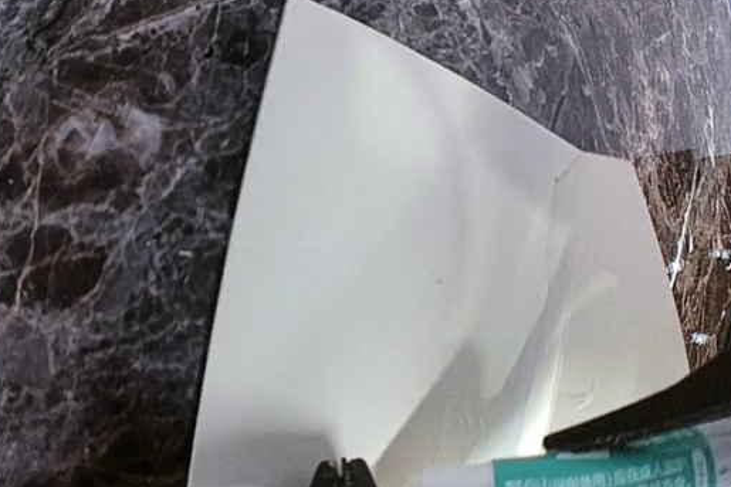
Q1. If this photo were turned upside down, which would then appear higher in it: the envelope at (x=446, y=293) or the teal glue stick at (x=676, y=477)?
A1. the teal glue stick

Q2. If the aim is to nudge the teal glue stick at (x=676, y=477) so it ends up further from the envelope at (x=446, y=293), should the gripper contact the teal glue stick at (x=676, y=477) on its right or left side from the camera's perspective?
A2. left

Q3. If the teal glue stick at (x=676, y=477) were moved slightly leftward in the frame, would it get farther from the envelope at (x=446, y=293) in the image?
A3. no

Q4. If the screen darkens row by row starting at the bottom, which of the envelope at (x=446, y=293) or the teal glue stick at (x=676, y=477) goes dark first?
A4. the teal glue stick

